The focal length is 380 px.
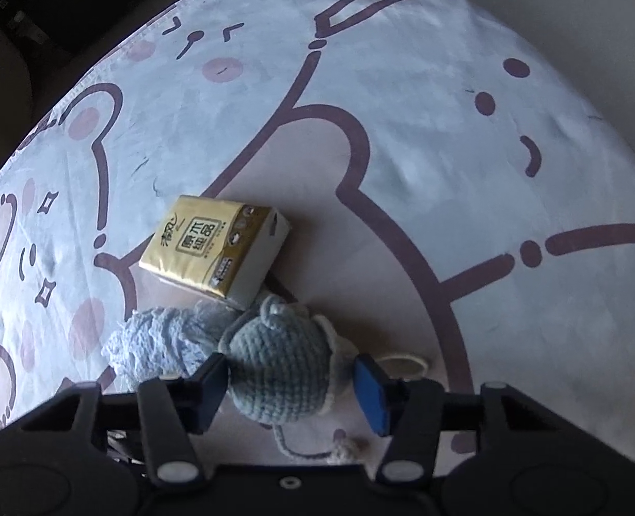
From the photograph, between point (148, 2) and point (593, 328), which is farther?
point (148, 2)

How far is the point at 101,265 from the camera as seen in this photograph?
0.257 m

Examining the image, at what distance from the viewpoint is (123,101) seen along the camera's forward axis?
0.318 meters

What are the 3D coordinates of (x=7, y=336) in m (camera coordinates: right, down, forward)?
(-0.305, 0.076, 0.282)

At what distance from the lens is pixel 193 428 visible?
0.316 ft

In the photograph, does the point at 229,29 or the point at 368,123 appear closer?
the point at 368,123

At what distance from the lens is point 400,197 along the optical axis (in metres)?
0.202

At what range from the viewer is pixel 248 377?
0.429ft

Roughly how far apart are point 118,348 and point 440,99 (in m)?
0.237

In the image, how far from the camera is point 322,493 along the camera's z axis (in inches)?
2.03

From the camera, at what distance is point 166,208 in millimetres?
250

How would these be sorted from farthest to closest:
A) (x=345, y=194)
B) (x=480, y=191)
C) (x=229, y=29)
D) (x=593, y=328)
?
(x=229, y=29) → (x=345, y=194) → (x=480, y=191) → (x=593, y=328)

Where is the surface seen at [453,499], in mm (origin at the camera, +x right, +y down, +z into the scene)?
(21, 36, 47)

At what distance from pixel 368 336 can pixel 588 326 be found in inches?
4.49

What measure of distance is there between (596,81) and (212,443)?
1.849 ft

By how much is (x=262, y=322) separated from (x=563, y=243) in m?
0.154

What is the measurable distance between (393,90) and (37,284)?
335 millimetres

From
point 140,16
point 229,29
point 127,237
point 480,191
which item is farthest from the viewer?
point 140,16

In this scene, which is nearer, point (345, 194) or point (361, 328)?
point (361, 328)

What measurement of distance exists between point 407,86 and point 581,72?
0.353m

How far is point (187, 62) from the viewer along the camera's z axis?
0.998 feet

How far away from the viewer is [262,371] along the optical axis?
0.129 metres

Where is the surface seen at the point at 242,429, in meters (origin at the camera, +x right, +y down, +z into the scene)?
(-0.039, 0.092, 0.188)
